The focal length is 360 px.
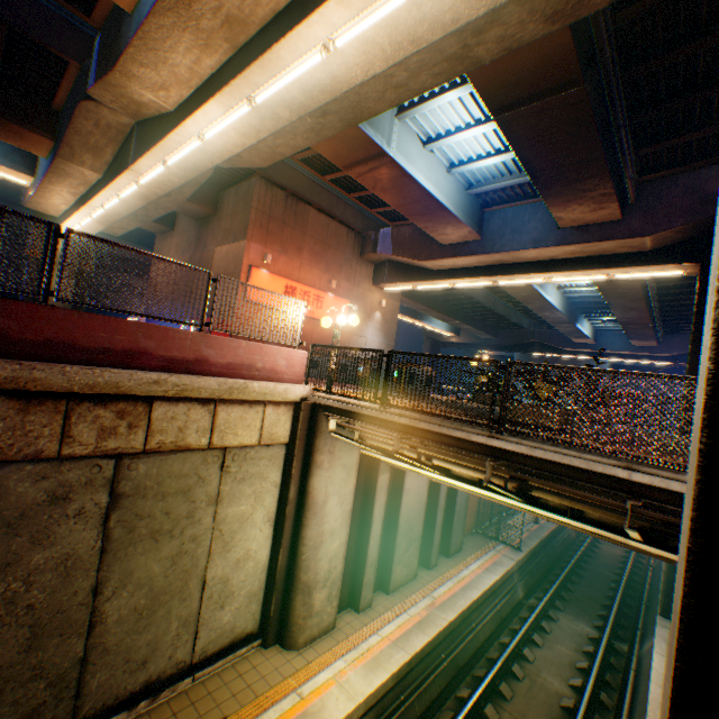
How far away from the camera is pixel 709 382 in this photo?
2.27 metres

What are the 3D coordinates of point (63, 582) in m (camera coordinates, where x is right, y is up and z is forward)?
(-4.76, -3.59, 5.78)

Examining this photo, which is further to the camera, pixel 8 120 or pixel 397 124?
pixel 8 120

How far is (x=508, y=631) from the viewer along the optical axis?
40.4 feet

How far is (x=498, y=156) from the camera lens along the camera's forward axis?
12828 millimetres

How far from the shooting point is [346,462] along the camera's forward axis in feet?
30.7

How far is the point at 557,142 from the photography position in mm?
9914

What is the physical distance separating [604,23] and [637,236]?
769 centimetres

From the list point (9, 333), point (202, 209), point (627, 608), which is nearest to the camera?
point (9, 333)

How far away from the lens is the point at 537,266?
16.5 meters

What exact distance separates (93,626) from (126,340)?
4915mm

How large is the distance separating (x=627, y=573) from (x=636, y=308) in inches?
662

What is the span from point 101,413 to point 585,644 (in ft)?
53.0

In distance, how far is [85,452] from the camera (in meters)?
5.83

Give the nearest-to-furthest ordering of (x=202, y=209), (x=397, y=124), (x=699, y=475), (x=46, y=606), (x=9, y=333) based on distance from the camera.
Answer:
(x=699, y=475) → (x=9, y=333) → (x=46, y=606) → (x=397, y=124) → (x=202, y=209)

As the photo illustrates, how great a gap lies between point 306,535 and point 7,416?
6.24 m

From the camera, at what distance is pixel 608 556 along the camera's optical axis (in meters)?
19.7

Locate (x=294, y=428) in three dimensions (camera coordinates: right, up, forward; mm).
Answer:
(-1589, -1700, 8844)

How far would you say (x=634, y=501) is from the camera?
4.57 meters

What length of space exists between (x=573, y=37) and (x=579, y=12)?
169cm

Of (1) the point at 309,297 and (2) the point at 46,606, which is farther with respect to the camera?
(1) the point at 309,297

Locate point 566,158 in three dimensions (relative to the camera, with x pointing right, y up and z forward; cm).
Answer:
(609, 589, 1055)
